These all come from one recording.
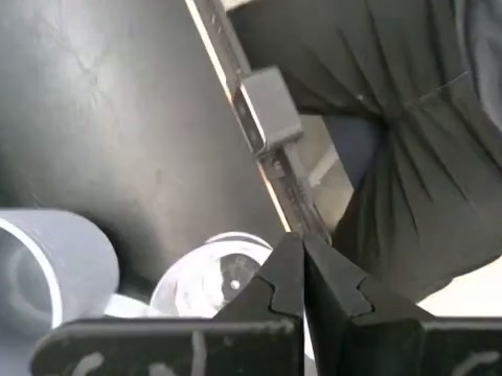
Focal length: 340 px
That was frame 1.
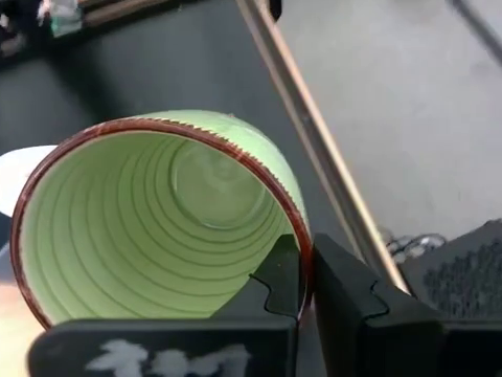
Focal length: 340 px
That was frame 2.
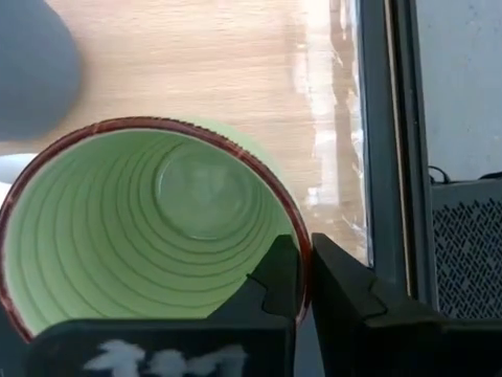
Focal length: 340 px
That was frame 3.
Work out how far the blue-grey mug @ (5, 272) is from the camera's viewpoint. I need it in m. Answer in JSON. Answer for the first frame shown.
{"estimate_m": 0.229}
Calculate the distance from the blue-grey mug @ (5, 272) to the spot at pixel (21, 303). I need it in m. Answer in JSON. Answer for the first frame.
{"estimate_m": 0.022}
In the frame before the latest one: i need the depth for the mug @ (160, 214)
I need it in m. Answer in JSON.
{"estimate_m": 0.153}
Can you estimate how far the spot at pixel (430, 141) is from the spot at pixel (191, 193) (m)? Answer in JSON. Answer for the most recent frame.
{"estimate_m": 1.186}
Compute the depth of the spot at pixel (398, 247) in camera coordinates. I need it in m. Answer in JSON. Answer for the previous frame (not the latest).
{"estimate_m": 1.027}
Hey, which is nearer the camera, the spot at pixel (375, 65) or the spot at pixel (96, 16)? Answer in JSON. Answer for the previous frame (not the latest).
{"estimate": "spot at pixel (96, 16)"}
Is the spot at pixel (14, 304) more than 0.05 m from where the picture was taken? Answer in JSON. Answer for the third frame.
{"estimate": true}
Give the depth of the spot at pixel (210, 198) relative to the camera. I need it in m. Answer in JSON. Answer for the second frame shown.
{"estimate_m": 0.160}
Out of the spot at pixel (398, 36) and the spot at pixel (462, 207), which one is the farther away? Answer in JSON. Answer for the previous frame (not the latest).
{"estimate": "spot at pixel (398, 36)"}
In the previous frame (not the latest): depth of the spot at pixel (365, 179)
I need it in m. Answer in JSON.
{"estimate_m": 1.279}
